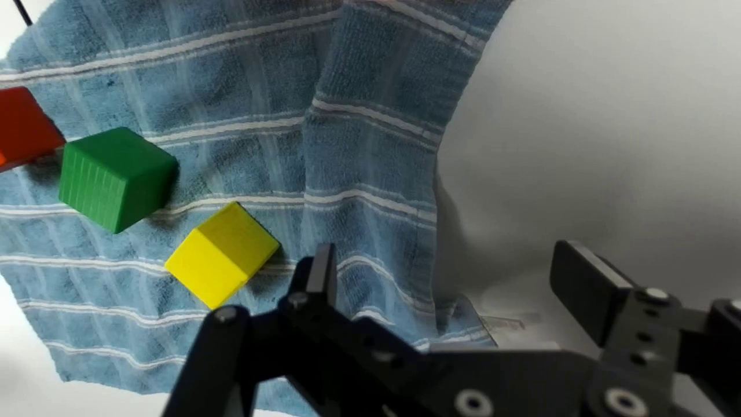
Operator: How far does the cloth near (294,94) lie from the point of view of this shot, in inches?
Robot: The camera is 10.1 in from the cloth near (294,94).
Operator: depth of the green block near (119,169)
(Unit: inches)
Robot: Its depth is about 10.4 in.
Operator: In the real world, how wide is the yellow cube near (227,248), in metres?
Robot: It's about 0.066 m across.
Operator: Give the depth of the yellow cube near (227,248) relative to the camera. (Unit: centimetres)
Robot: Somewhere near 27.1 cm.
